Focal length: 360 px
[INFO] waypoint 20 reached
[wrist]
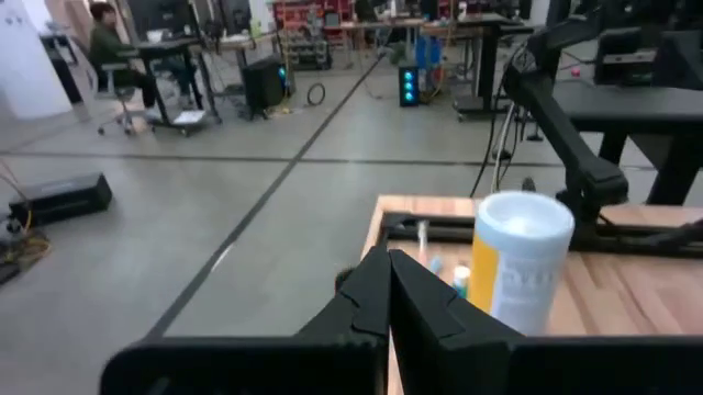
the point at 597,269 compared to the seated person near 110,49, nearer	The point at 597,269.
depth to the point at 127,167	11.0 feet.
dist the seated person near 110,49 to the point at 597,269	15.1 feet.
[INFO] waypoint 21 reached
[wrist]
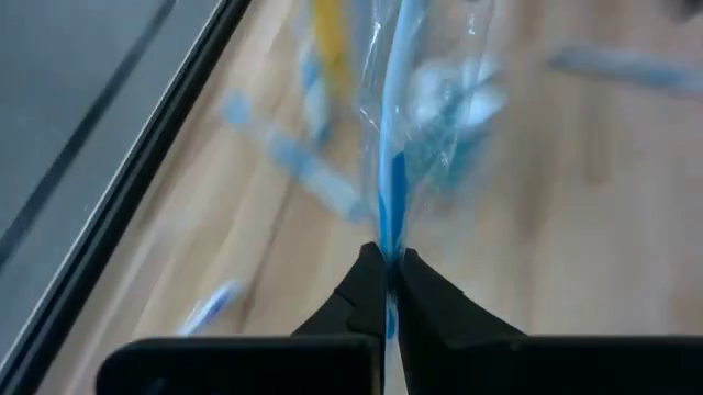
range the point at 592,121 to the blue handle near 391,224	1.1 feet.
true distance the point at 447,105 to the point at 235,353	1.1 feet.
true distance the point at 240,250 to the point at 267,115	0.5 feet.
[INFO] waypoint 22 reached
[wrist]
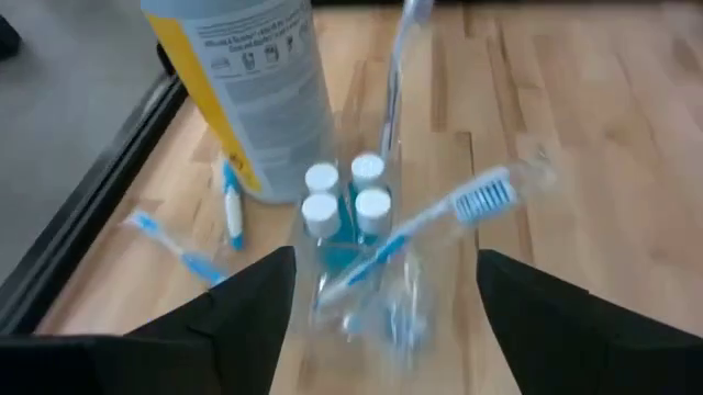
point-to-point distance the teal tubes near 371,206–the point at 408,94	0.8 feet.
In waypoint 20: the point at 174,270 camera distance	6.7 feet.
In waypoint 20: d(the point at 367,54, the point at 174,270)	16.5 feet.
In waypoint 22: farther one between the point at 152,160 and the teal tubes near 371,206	The point at 152,160.
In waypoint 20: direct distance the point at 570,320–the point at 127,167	12.4 feet.
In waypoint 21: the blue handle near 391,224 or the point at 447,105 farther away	The point at 447,105.
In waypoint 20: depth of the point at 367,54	19.6 feet.
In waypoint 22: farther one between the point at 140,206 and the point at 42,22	The point at 42,22.
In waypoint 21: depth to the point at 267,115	1.2 feet.
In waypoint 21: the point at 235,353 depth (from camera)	0.1 feet.
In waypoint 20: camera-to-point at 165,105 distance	14.2 feet.
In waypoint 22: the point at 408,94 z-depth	1.4 feet.
